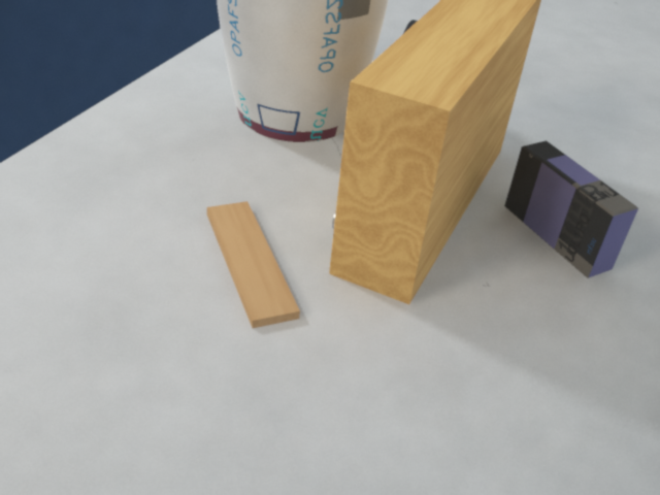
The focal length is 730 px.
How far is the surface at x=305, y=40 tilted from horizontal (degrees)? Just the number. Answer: 85
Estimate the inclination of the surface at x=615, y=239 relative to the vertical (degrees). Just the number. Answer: 0
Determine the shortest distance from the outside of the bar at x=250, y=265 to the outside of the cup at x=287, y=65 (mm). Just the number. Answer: 60
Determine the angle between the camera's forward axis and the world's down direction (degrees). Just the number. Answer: 51
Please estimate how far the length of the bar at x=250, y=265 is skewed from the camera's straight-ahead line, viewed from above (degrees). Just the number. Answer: 25
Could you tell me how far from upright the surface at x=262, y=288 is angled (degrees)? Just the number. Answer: 90
